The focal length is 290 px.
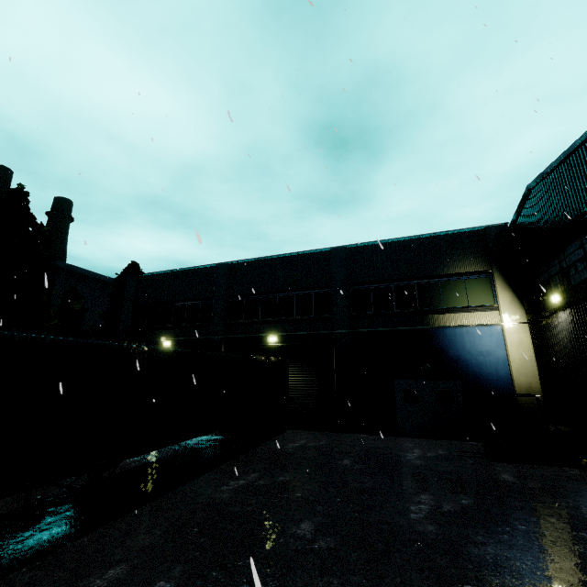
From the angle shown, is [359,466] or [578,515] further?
[359,466]

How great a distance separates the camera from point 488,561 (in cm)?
477

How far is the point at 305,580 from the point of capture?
4.35m

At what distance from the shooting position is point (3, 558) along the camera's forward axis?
4.86 metres

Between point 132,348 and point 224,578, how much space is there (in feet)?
15.7

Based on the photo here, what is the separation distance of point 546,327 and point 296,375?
11.8 meters

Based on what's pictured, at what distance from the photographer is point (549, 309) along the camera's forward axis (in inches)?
465

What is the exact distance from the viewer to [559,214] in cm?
1059

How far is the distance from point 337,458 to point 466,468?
4141mm

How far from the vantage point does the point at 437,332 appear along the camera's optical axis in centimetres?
1467

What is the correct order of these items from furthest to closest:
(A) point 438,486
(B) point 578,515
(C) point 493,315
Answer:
(C) point 493,315, (A) point 438,486, (B) point 578,515

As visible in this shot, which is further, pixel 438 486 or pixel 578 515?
pixel 438 486

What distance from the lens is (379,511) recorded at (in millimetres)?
6496

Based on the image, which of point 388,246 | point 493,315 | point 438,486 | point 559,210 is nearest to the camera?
point 438,486

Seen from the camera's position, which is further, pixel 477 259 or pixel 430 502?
pixel 477 259

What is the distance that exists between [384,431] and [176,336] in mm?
14218

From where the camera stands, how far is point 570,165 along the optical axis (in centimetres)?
970

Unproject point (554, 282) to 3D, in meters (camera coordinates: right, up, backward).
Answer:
(10.31, 0.42, -11.59)

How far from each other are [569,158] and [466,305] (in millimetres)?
7109

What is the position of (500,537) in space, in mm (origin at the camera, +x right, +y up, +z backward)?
(3846, -4545, -5457)

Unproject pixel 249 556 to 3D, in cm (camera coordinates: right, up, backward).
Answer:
(-74, -440, -491)

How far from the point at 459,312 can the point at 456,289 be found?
122 centimetres

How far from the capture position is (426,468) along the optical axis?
30.9 ft
